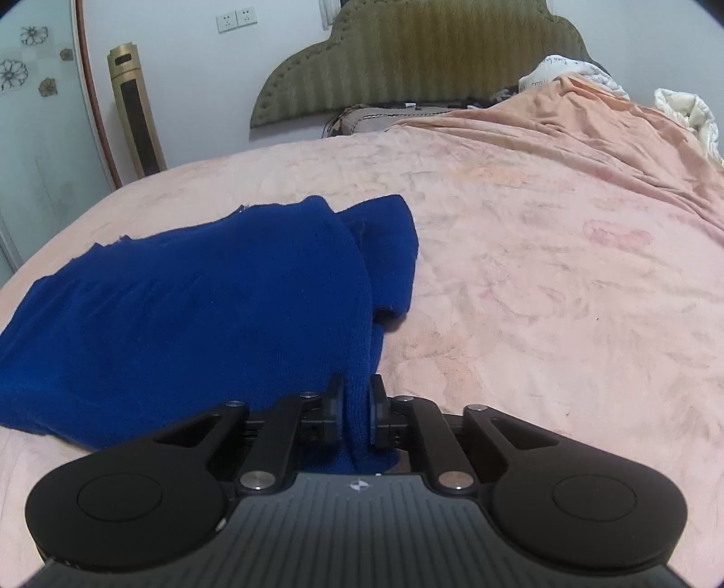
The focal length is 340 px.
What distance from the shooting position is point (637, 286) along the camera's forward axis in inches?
7.38

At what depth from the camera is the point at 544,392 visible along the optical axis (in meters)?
0.144

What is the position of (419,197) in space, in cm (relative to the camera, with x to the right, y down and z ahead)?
(6.4, -11.1, 33.7)

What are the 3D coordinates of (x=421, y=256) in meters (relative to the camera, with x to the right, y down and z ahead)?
(0.047, -0.035, 0.251)

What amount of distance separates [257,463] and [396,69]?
60.96 inches

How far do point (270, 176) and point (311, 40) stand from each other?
1120mm

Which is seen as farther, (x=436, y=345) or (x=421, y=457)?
(x=436, y=345)

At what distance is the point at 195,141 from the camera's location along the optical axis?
4.157 ft

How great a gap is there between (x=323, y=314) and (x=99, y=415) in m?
0.135

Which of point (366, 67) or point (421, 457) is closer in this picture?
point (421, 457)

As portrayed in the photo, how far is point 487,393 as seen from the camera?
0.494 feet

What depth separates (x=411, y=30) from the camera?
1078mm

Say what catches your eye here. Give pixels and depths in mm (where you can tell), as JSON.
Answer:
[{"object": "white quilt", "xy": [688, 113]}, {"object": "headboard", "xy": [430, 68], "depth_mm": 1203}]

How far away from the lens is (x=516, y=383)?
152 millimetres

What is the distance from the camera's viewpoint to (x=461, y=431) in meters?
0.086

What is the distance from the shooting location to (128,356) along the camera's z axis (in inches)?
6.41

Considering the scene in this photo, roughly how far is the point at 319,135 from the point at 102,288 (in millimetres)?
1343

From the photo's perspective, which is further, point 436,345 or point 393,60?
point 393,60
